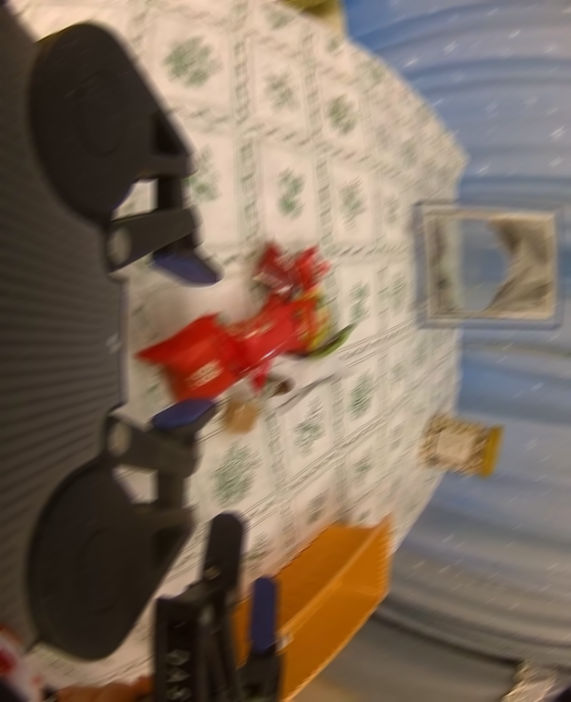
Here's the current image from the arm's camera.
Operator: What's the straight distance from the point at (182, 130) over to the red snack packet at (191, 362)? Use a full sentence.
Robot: The real-world distance between the point at (182, 130) and the red snack packet at (191, 362) is approximately 14 centimetres.
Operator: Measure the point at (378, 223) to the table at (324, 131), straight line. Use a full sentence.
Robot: A string stretched from the point at (378, 223) to the table at (324, 131) would measure 12 centimetres.
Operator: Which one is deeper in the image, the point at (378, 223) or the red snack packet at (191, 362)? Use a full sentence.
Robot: Of the red snack packet at (191, 362) and the point at (378, 223), the more remote from the camera is the point at (378, 223).
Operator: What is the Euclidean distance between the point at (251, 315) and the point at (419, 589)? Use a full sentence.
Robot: The direct distance between the point at (251, 315) and the point at (419, 589) works out to 136 centimetres.
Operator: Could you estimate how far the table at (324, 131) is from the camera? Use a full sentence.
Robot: Along the camera's viewing axis, the table at (324, 131) is 26 centimetres out.
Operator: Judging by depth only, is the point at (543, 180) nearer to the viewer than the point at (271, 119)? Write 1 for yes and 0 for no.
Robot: 0
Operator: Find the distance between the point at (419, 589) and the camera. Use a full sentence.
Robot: The estimated depth of the point at (419, 589) from the camera is 97 centimetres.
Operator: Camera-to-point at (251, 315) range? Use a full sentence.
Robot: The point at (251, 315) is at a depth of 23 centimetres.
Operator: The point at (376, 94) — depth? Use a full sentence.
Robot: The point at (376, 94) appears at a camera distance of 32 centimetres.
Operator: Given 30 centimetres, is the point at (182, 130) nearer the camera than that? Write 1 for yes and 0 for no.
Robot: 1
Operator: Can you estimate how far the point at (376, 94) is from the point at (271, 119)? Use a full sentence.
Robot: The straight-line distance between the point at (271, 119) and the point at (376, 94) is 21 centimetres.
